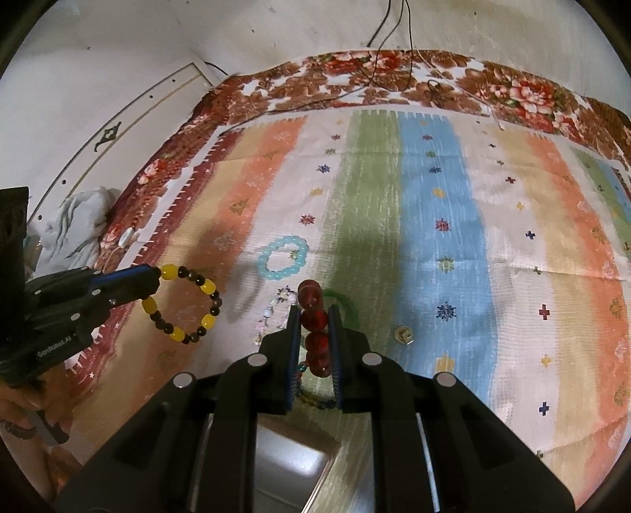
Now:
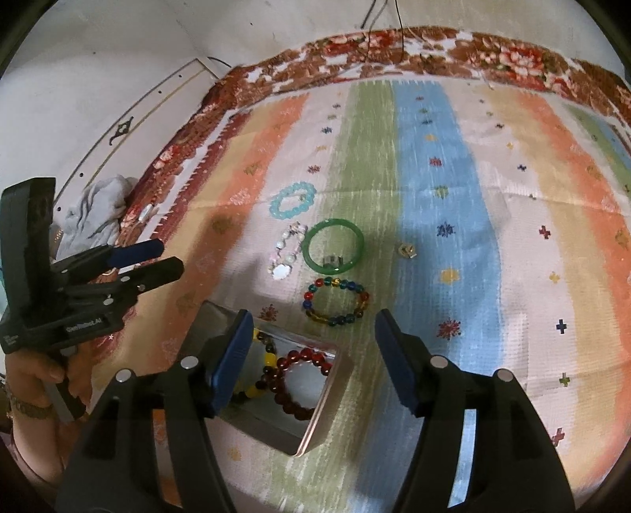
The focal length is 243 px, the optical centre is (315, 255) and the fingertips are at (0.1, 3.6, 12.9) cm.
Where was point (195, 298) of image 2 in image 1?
[176, 357]
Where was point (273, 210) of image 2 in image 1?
[260, 266]
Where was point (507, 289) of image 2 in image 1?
[499, 378]
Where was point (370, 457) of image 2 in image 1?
out of view
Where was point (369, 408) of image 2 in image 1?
[354, 486]
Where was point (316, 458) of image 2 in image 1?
out of view
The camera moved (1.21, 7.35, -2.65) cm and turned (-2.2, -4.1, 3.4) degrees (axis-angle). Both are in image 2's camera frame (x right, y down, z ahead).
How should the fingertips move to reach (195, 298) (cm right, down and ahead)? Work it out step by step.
In image 1: (176, 357)
Lens distortion: too large to triangulate
Depth by eye: about 30.5 cm
Right of the camera: about -16.7 cm
Down from the camera: about 6.0 cm
From the fingertips = (right, down, depth) - fingertips = (-16.7, 6.0, 30.5) - (0.1, 3.6, 12.9) = (-16.8, 2.4, 17.6) cm
Would closing now pinch that exact spot? no
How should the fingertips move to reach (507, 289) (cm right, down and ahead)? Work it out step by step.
In image 1: (499, 378)
Lens distortion: too large to triangulate
Depth by eye: about 18.6 cm
Right of the camera: about 19.4 cm
Down from the camera: about 3.4 cm
From the fingertips = (right, down, depth) - fingertips = (19.4, 3.4, 18.6) - (0.1, 3.6, 12.9) = (19.3, -0.2, 5.7) cm
Would closing now pinch that exact spot? no
